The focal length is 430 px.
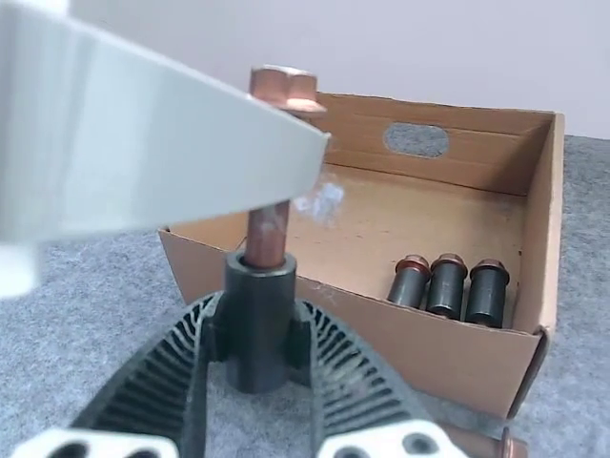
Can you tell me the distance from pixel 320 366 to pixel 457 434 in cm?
12.2

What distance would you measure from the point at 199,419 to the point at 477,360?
12.6 cm

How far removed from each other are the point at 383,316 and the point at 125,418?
0.12 metres

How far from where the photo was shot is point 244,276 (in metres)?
0.10

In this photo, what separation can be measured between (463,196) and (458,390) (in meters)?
0.18

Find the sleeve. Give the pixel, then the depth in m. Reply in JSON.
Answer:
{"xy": [258, 363], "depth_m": 0.114}

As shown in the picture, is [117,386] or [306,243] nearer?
[117,386]

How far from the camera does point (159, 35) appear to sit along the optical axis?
20.92 inches

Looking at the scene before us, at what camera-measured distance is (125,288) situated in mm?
293

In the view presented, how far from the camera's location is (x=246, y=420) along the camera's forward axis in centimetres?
21.1

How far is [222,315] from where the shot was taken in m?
0.11

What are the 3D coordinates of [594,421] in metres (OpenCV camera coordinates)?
(0.128, 0.087, 0.194)

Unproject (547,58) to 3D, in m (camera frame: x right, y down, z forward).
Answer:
(0.200, -0.144, 0.367)

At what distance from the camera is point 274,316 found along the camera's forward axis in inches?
4.32

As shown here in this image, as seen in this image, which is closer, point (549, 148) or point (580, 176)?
point (549, 148)

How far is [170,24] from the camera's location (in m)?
0.52

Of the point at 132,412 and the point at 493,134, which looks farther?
the point at 493,134

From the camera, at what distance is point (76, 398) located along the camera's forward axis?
0.23m
